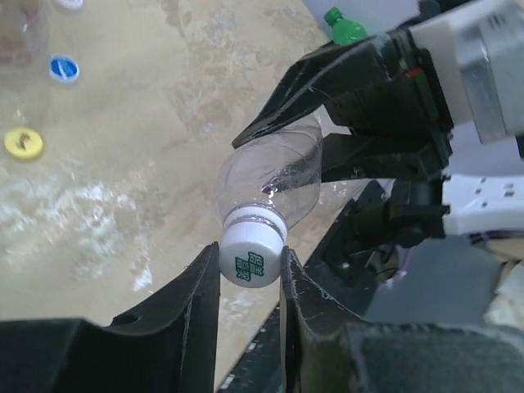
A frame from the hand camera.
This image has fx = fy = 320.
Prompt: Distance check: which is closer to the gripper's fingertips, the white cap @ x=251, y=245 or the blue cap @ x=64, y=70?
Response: The white cap

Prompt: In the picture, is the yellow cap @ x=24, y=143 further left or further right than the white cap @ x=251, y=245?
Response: Left

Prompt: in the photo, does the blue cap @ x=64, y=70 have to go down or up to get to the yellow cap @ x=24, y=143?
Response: Down

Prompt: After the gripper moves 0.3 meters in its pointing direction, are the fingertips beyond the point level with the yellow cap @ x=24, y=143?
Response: Yes

